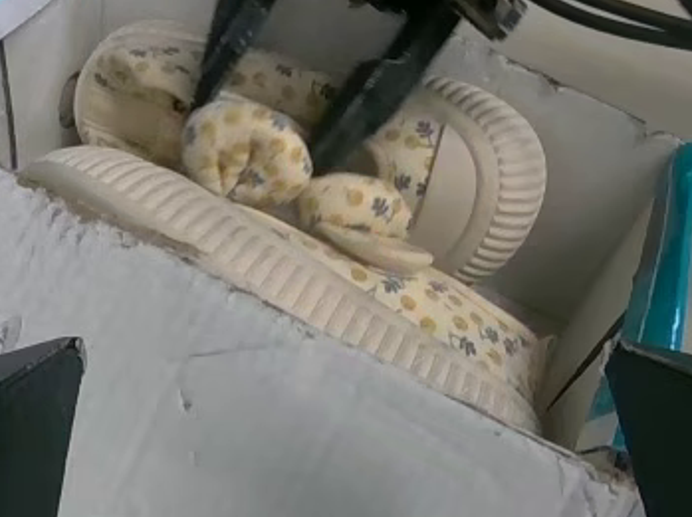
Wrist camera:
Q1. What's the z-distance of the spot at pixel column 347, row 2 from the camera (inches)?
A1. I'd say 10.2 inches.

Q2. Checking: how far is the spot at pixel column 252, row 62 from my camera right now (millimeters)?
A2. About 257 millimeters.

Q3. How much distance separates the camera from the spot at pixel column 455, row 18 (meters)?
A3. I'd say 0.234 meters.

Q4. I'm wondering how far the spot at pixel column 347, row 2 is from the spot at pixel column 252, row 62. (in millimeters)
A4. roughly 36 millimeters

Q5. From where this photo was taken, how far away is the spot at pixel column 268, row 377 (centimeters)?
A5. Roughly 15.4 centimeters.

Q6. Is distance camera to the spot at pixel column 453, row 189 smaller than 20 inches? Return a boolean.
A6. true

